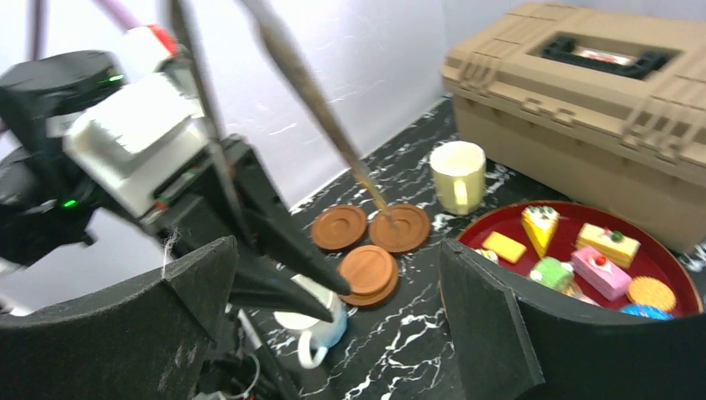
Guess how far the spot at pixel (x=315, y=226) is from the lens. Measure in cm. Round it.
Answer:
Maybe 70 cm.
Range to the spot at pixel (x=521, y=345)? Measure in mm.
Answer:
78 mm or so.
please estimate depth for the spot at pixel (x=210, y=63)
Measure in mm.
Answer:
That's 591 mm.
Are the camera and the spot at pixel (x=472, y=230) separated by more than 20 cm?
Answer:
Yes
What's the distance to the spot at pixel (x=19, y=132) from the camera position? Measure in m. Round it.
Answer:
About 0.22 m.
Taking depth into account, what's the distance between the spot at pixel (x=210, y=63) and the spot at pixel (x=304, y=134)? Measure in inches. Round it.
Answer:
~9 in
